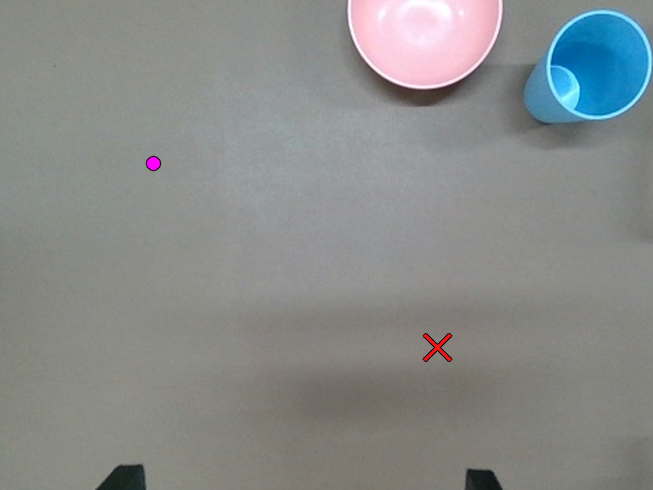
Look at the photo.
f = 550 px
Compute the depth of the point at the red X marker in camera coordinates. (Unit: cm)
55.3 cm
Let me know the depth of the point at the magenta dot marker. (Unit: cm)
55.9 cm
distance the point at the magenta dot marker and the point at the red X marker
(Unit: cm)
34.4 cm
